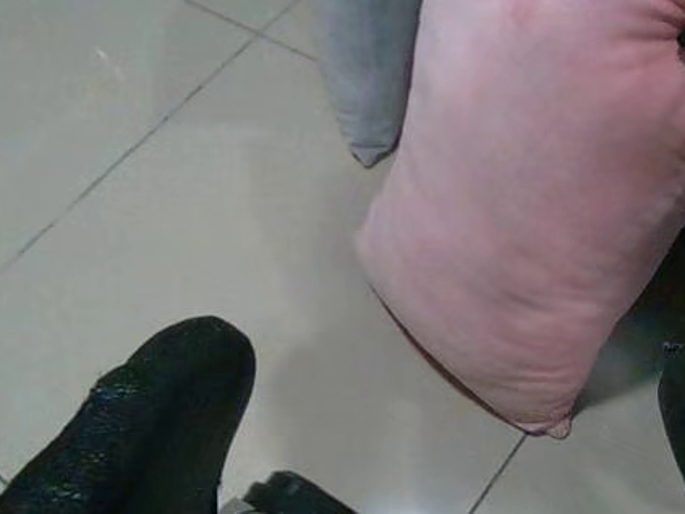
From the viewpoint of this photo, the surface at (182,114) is 83.2 centimeters away.
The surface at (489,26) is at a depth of 39.8 centimeters.
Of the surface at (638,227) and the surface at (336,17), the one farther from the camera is the surface at (336,17).
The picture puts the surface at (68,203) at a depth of 80.0 centimeters.
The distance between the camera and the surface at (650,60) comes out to 32.8 centimeters.
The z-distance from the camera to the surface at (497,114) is 40.5 centimeters.
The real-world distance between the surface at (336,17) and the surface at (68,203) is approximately 39.1 centimeters.
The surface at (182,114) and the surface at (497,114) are 52.1 centimeters apart.
